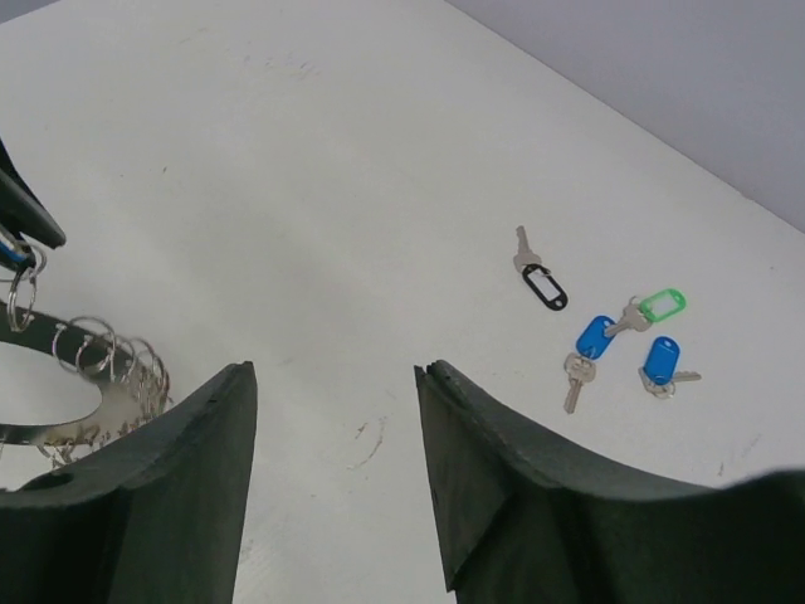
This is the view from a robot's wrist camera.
Input: After a vertical cut through the gripper's center, which piece, right or left, should I keep to get rid of the green tag at pixel (660, 305)?
Output: Left.
Input: Is there more horizontal room between the blue tag at pixel (660, 364) and the right edge of the photo than between it and the left edge?
Output: No.
